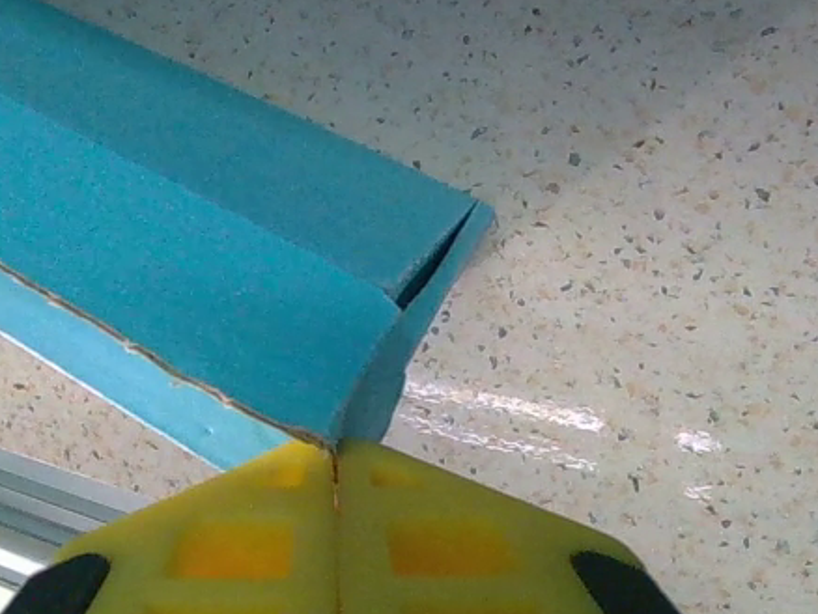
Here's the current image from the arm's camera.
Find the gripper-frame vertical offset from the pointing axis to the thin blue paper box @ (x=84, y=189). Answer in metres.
up by 0.022 m

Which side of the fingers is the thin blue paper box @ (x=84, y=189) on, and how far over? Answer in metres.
left by 0.040 m

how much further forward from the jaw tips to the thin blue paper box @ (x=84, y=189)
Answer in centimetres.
3.8 cm

